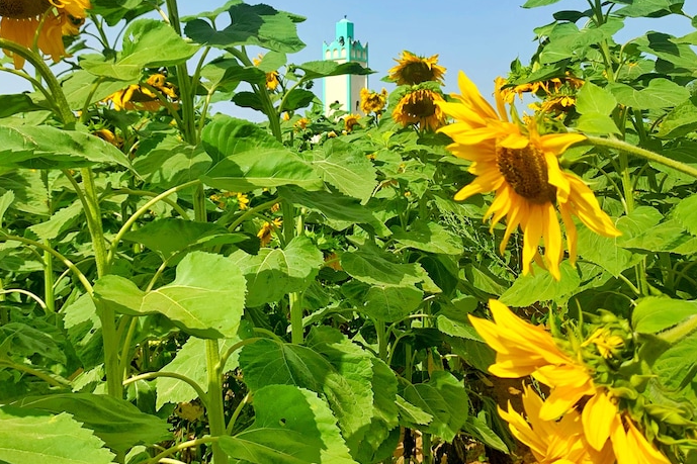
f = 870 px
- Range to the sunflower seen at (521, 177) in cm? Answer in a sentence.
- From where the picture was taken, the sunflower seen at (521, 177) is about 88.6cm away.
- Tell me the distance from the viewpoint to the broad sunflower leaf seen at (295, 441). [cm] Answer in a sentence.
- In camera coordinates, the broad sunflower leaf seen at (295, 441) has a depth of 78.8cm.
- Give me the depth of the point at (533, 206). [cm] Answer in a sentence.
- In this image, the depth of the point at (533, 206) is roughly 90.1cm.
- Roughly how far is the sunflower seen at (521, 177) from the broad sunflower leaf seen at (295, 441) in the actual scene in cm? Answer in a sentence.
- The real-world distance between the sunflower seen at (521, 177) and the broad sunflower leaf seen at (295, 441) is approximately 34.1cm.
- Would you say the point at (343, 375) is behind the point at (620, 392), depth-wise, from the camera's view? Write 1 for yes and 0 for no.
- 1
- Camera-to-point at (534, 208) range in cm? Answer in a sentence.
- Measured from the camera, the point at (534, 208) is 90.0cm away.
